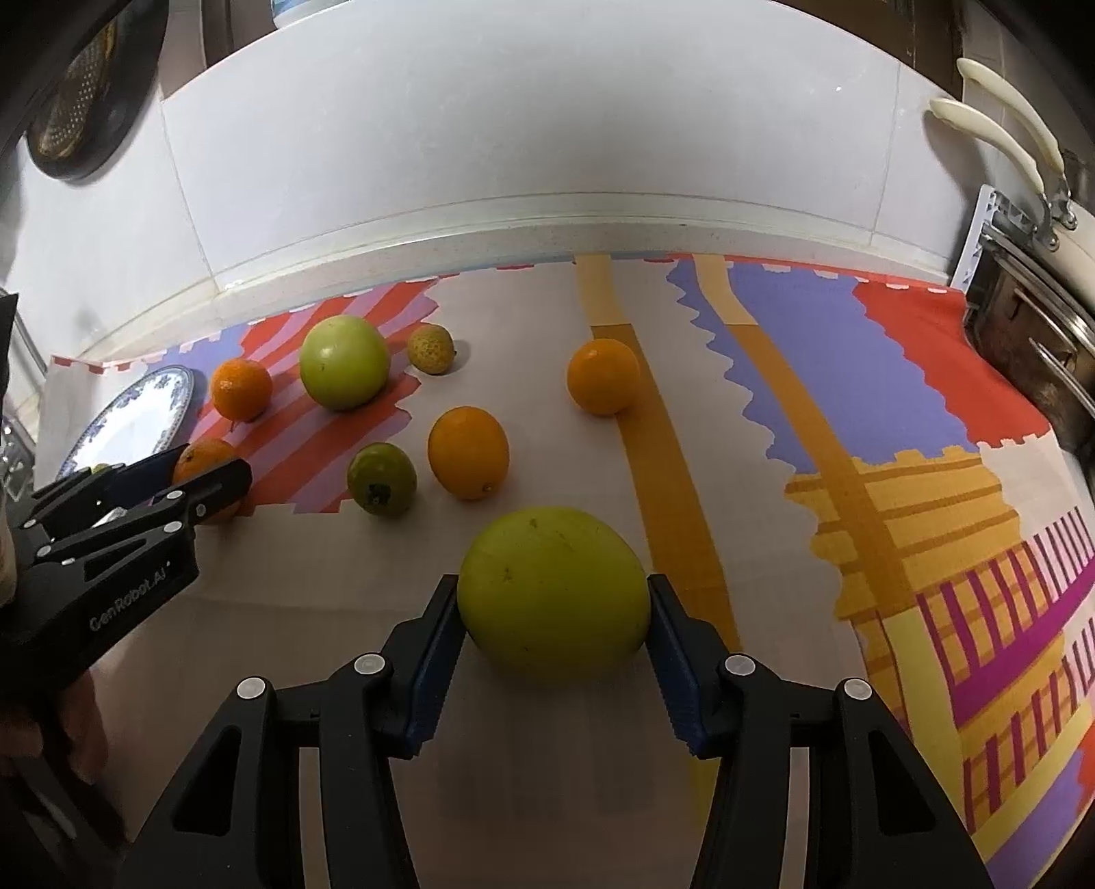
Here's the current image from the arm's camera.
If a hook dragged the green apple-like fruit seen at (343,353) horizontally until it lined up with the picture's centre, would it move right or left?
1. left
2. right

2

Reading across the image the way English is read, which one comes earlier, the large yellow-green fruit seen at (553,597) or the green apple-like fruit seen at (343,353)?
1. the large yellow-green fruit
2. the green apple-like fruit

2

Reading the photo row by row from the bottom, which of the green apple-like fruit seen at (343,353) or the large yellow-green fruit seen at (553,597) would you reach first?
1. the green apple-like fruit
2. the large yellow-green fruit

2

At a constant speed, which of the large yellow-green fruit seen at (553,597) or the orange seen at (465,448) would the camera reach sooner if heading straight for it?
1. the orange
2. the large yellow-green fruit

2

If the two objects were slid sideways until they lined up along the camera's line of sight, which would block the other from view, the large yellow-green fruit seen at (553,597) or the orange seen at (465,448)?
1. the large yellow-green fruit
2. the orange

1

